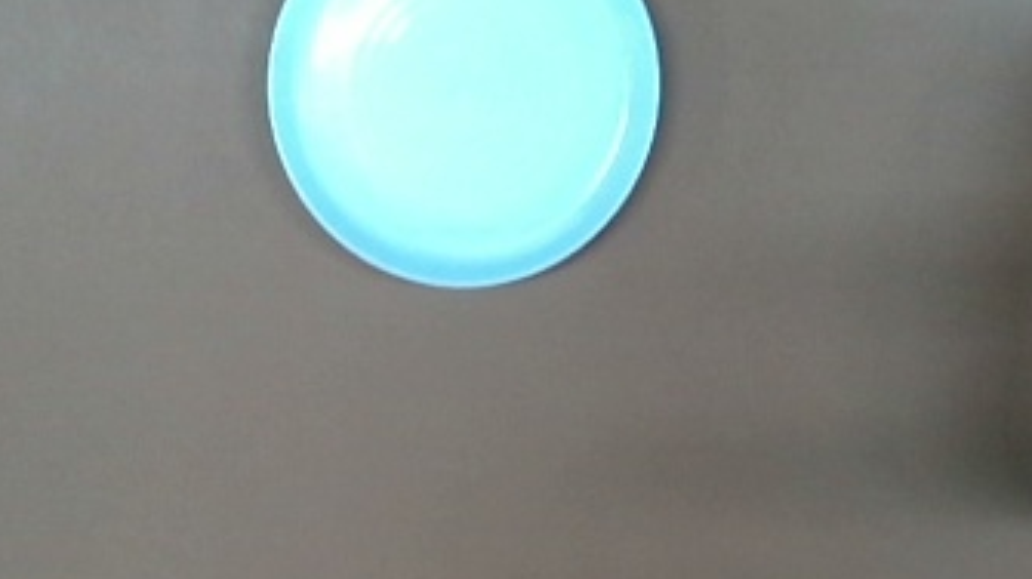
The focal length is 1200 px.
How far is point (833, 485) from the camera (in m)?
0.62
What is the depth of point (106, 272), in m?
0.61
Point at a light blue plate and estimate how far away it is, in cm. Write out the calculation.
Pixel: (460, 72)
Endpoints: (269, 84), (657, 84)
Span in pixels = 657 - 269 = 388 px
Actual span ≈ 18.5 cm
Distance from the camera = focal length · actual span / span in pixels = 1200 · 18.5 / 388 = 57.2 cm
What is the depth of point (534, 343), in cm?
61.0
